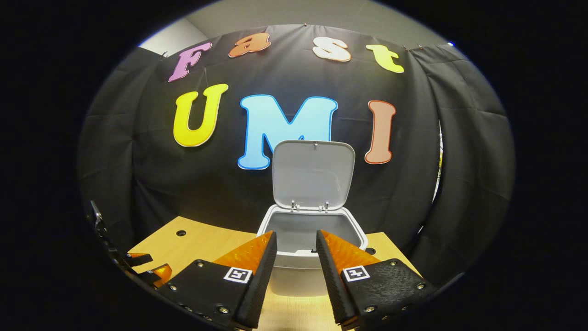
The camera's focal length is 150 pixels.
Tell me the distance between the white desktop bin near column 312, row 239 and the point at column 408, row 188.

I'd say 532 mm.

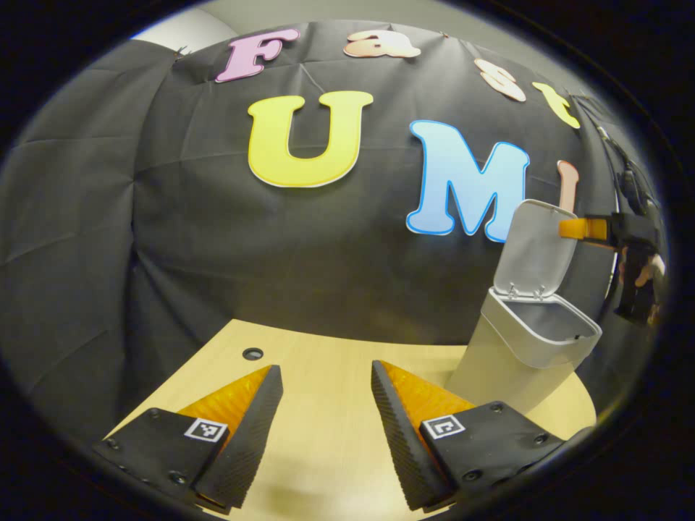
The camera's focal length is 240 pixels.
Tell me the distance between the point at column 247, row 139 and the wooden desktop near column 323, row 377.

I'd say 766 mm.

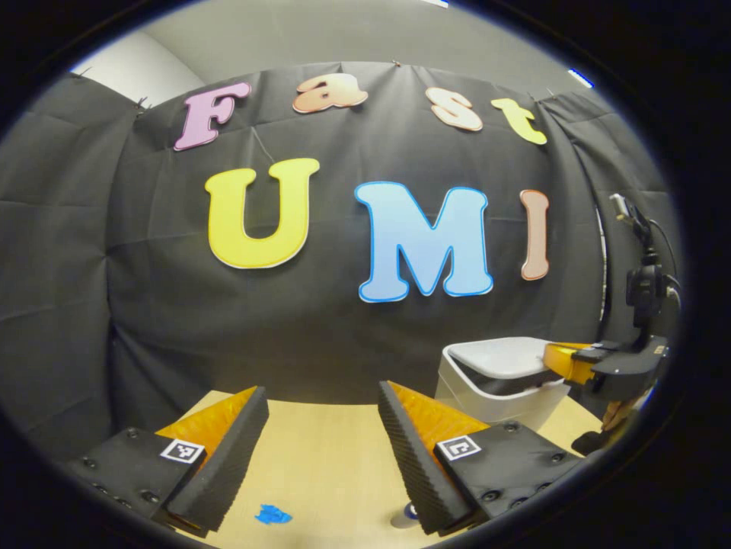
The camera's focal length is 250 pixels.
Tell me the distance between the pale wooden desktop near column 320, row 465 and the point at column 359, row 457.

I'd say 91 mm.

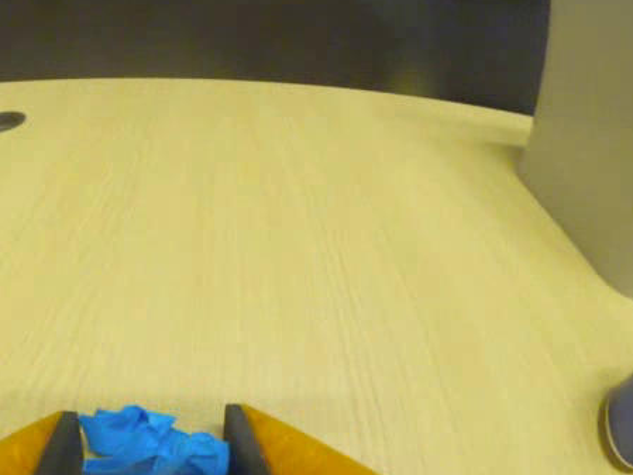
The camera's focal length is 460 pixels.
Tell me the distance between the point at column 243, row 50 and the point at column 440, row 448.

I'd say 483 mm.

